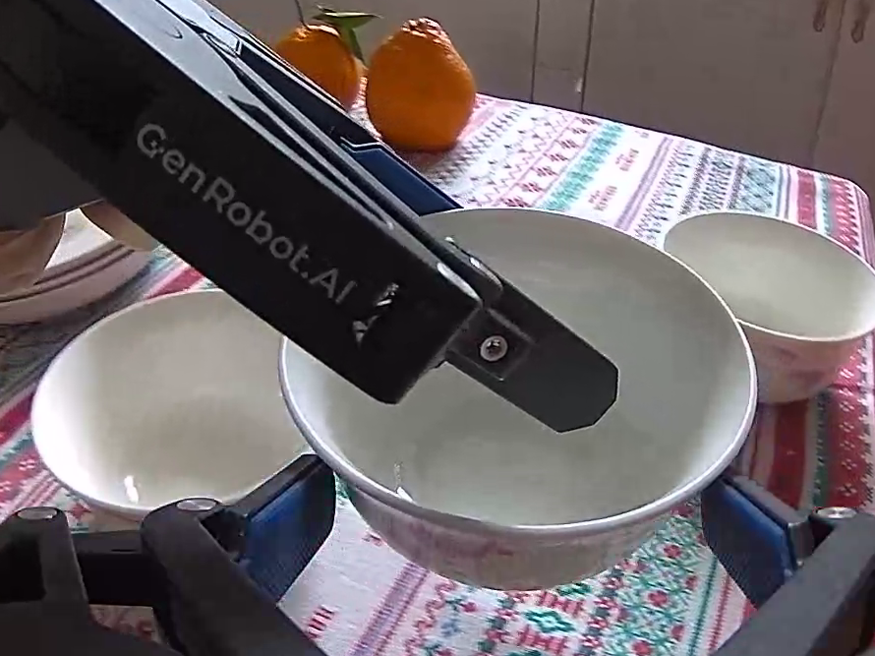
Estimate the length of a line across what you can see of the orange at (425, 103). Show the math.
True size ≈ 9.1 cm
Edges: (384, 41), (453, 145)
Size in the image = √((453 − 384)² + (145 − 41)²) = 125 px
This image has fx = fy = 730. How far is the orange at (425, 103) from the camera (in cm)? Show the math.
Depth = focal length × true size / size in the image = 730 × 9.1 / 125 = 53.1 cm
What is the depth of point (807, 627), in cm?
6.7
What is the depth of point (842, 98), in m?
1.044
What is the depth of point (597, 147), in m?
0.566
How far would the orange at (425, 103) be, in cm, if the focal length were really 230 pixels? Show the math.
Depth = focal length × true size / size in the image = 230 × 9.1 / 125 = 16.7 cm
